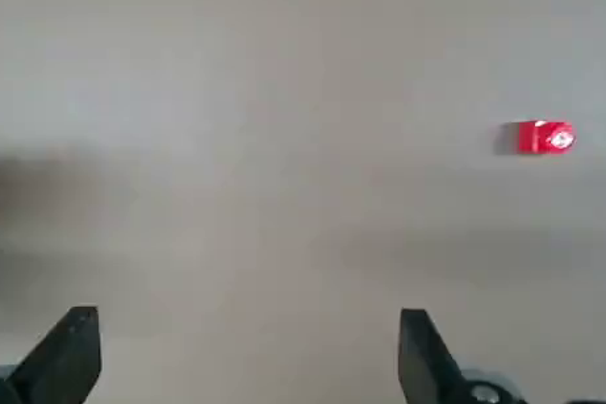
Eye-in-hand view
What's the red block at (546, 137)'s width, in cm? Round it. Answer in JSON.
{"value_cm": 3}
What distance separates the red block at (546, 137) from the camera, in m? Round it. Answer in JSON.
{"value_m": 0.49}
